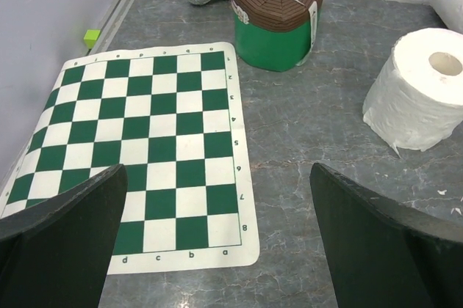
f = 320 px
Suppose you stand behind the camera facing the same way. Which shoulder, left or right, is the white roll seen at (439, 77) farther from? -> left
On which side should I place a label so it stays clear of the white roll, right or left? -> left
